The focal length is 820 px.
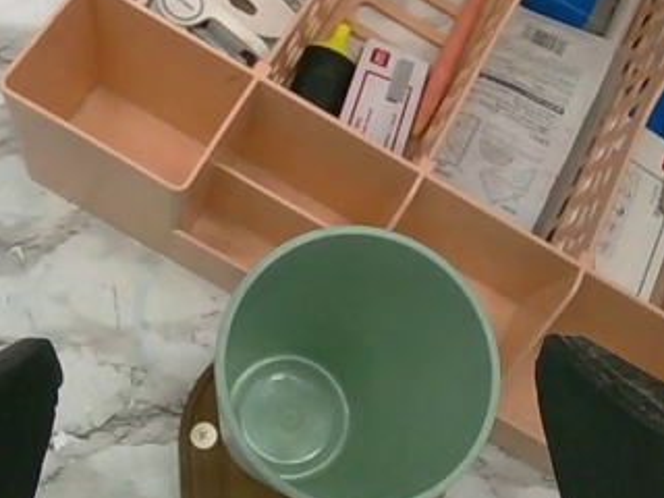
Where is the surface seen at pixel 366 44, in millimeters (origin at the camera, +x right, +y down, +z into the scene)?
(18, -109, 438)

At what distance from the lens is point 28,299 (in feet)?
1.235

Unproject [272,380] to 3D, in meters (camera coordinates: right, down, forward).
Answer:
(-0.026, 0.059, 0.364)

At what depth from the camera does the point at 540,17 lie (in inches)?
18.85

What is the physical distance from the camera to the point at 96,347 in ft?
1.236

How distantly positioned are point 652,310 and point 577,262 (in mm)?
38

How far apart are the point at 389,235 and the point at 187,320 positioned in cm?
16.3

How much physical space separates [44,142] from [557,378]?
26.5 centimetres

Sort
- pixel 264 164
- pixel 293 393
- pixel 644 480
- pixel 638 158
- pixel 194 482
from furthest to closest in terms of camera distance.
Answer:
pixel 638 158 > pixel 264 164 > pixel 293 393 > pixel 194 482 > pixel 644 480

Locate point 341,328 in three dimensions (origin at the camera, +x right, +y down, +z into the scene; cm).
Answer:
(0.4, 3.2, 32.7)

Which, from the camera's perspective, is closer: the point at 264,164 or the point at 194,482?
the point at 194,482

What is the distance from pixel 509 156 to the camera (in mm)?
439

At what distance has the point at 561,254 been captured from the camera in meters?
0.346

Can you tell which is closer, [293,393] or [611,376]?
[611,376]

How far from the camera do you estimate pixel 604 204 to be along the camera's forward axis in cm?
36.3

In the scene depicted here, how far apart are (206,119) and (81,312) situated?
4.25 inches

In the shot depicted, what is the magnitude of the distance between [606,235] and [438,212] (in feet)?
0.339

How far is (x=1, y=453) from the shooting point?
0.400 feet

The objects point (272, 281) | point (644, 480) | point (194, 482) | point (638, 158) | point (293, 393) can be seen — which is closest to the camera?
point (644, 480)

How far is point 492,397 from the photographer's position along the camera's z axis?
0.816 feet

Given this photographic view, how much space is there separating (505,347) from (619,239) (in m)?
0.086

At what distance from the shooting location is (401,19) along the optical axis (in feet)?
1.545
